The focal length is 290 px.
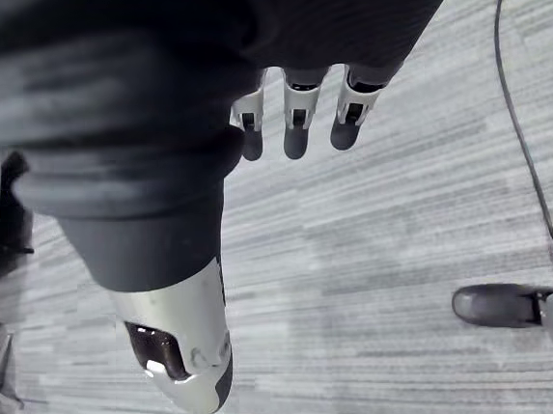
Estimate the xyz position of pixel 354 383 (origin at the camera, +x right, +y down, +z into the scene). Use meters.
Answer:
(0.150, 0.340, 0.558)

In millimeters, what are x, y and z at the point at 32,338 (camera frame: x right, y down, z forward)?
(-1103, 593, 1234)

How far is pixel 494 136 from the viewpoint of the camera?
534mm

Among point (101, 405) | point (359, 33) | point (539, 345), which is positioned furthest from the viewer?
point (101, 405)

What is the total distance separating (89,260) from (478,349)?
61.0 centimetres

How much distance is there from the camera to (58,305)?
116.6 centimetres

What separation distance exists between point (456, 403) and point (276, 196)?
0.516m

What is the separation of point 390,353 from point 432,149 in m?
0.393

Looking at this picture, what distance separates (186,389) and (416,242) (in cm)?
54.8

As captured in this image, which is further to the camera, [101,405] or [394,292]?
[101,405]

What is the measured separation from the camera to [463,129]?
1.827ft

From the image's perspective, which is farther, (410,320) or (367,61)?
(410,320)

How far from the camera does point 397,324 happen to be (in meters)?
0.547

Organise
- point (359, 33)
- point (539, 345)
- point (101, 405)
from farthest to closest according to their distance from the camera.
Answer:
point (101, 405) > point (539, 345) > point (359, 33)

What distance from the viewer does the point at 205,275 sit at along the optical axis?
0.235ft

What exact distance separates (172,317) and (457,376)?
592 millimetres

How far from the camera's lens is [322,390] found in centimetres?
58.0

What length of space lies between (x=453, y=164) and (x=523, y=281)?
0.223 metres

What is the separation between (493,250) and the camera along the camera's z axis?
0.506 metres

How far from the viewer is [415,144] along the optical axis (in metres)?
0.589

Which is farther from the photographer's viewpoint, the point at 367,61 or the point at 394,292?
the point at 394,292

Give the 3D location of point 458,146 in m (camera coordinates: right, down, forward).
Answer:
(0.333, -0.111, 0.555)

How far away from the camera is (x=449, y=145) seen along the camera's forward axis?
0.563m
